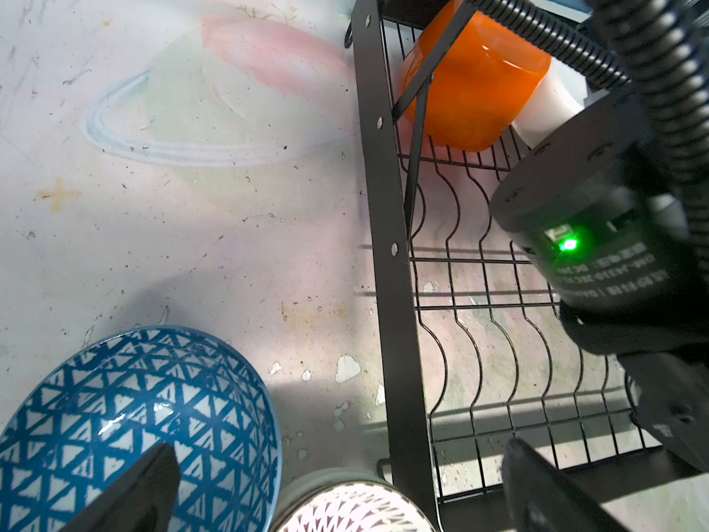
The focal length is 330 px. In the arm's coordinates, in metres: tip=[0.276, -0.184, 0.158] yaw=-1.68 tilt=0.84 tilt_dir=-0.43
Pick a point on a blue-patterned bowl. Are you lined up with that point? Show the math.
Blue-patterned bowl: at (132, 416)
Where the gripper would land, going straight down: (266, 404)
Gap right in the picture ≈ -0.076 m
Gap up in the picture ≈ -0.002 m
Picture right, in the arm's axes = (cos(yaw), sin(yaw)) = (cos(-1.68), sin(-1.68)) = (-0.109, -0.994)
Picture up, in the arm's axes = (-sin(yaw), cos(yaw)) = (0.994, -0.109)
Move = gap right × picture right + gap up × picture up = -0.076 × (-0.109, -0.994) + (-0.002) × (0.994, -0.109) = (0.006, 0.076) m
New position = tip + move = (0.276, -0.184) + (0.006, 0.076) = (0.282, -0.108) m
Length of the move = √(0.006² + 0.076²) = 0.076 m
Lined up (within 0.02 m)? 0.076 ≥ 0.02, so no
